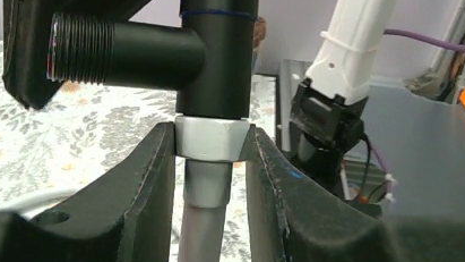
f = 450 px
Side to side, the width of the black fitting located at (x=92, y=49) is about 1.9cm.
The distance between the lens and the black fitting located at (x=92, y=49) is 12.7cm.
From one end to the other, the black fitting located at (x=92, y=49) is roughly 4.4cm.
